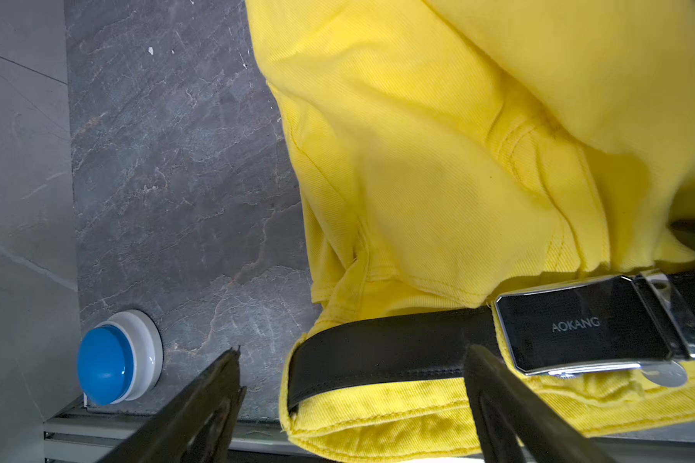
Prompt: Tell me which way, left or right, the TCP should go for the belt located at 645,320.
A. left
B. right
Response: B. right

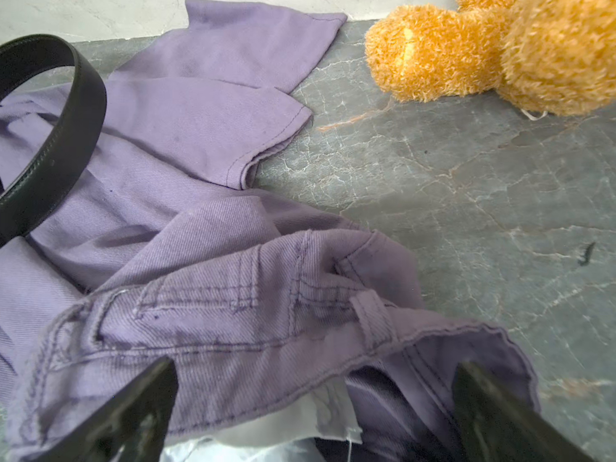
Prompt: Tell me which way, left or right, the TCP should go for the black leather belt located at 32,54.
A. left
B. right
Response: A. left

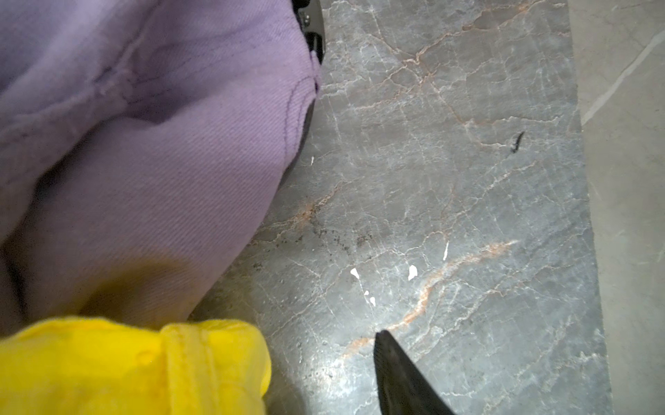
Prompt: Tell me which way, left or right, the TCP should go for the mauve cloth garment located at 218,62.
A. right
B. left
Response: B. left

